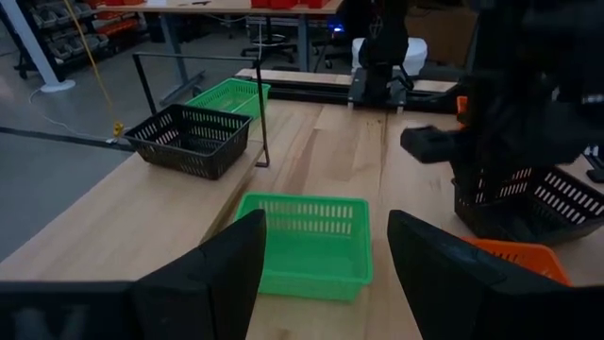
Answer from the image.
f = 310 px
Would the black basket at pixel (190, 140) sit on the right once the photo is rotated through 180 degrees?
yes
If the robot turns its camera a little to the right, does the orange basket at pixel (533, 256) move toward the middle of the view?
yes
